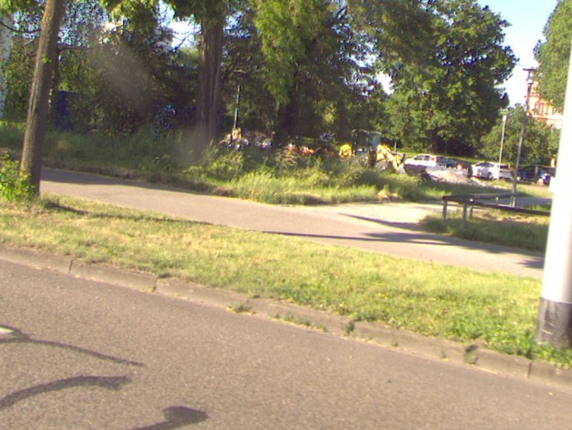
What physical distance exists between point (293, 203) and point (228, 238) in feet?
21.1

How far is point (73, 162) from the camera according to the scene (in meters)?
18.4

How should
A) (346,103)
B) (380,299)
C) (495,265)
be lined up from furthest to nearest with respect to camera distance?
(346,103)
(495,265)
(380,299)

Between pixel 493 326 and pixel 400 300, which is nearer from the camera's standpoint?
pixel 493 326

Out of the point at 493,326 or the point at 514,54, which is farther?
the point at 514,54

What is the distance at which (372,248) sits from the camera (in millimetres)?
12324

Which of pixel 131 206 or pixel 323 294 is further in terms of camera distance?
pixel 131 206

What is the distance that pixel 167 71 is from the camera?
29.1 meters

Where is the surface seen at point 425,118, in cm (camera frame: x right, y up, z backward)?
(1275, 848, -7078)

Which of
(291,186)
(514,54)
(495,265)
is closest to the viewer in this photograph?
(495,265)

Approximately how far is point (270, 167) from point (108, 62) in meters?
9.31

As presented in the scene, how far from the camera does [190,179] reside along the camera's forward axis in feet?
56.8

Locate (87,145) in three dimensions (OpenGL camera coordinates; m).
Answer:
(-5.51, 1.88, -21.48)

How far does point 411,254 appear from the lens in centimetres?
1230

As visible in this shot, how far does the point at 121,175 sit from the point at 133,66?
11.3 m

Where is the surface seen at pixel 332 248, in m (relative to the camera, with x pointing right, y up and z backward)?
(0.66, -0.44, -11.05)

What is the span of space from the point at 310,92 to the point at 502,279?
22228 mm

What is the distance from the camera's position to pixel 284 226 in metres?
13.5

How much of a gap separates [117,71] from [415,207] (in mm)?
13401

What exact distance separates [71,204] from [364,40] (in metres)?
15.4

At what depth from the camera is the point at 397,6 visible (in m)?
25.2

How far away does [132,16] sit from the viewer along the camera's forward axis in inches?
381

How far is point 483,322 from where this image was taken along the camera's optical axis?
23.8 feet
